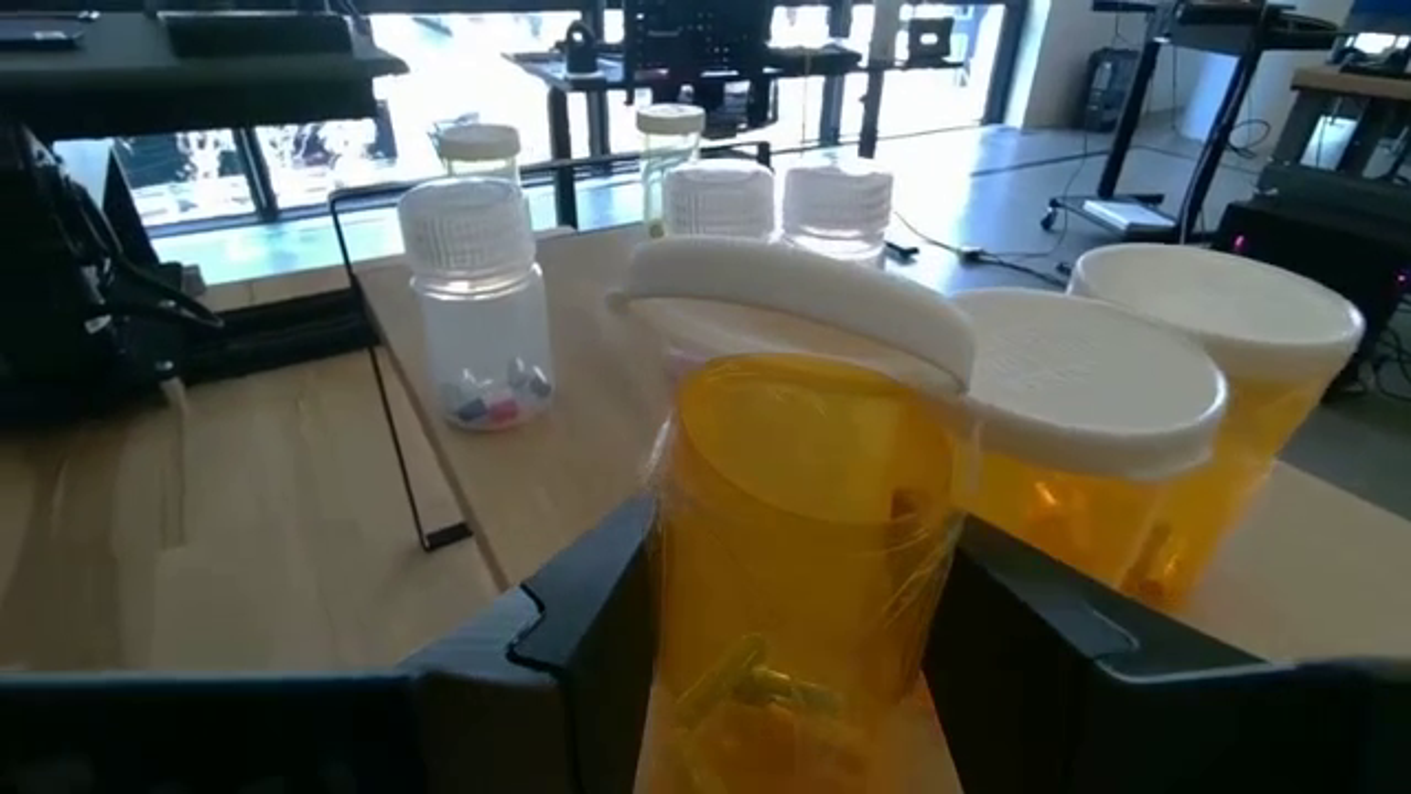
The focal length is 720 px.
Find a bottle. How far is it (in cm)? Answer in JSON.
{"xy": [477, 276], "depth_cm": 17.7}
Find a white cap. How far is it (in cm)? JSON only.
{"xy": [1094, 387], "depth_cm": 10.0}
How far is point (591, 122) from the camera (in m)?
3.554
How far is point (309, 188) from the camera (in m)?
3.158
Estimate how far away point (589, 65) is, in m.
2.168
